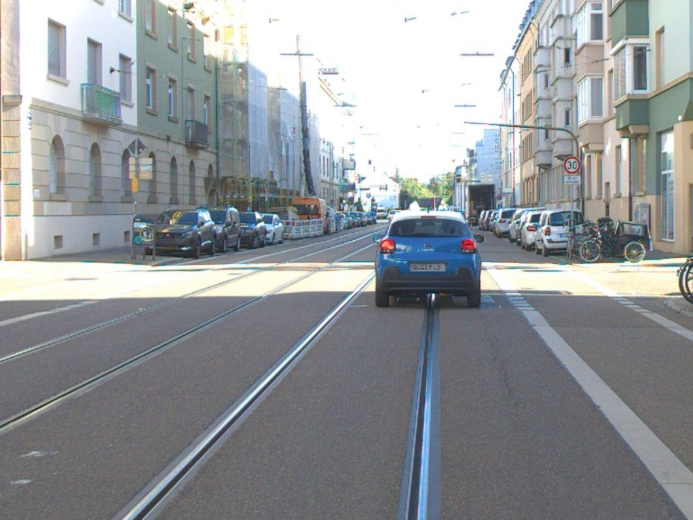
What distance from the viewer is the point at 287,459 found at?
6990mm

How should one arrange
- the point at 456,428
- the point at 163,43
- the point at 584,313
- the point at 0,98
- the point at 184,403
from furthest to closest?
the point at 163,43
the point at 0,98
the point at 584,313
the point at 184,403
the point at 456,428

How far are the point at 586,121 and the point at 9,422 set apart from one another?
4364 cm

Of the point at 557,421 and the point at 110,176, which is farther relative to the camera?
the point at 110,176

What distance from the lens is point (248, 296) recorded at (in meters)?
20.6

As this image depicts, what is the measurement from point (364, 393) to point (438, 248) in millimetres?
7490

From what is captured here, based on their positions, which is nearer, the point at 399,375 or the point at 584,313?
the point at 399,375

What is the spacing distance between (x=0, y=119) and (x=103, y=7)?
9174 mm

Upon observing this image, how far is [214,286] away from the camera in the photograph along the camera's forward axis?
78.3 feet

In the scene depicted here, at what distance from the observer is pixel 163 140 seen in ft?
164

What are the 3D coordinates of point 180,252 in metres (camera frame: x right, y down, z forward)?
(-5.76, -0.28, 38.98)

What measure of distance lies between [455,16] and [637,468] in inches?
752

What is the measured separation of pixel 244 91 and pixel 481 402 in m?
54.2

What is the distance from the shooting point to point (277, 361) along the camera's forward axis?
11.6 m

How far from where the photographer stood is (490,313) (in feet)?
53.6

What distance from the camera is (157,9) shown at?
49.1 metres

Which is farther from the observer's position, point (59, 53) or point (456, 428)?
point (59, 53)

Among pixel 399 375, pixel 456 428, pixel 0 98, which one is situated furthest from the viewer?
pixel 0 98

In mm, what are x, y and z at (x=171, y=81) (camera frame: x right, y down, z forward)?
(-8139, -8005, 52050)

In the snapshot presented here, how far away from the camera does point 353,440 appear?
24.4 ft

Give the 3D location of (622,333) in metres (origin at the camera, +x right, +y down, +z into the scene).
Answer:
(3.57, 0.91, 13.97)

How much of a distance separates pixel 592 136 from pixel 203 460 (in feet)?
145

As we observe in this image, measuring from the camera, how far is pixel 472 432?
771 centimetres
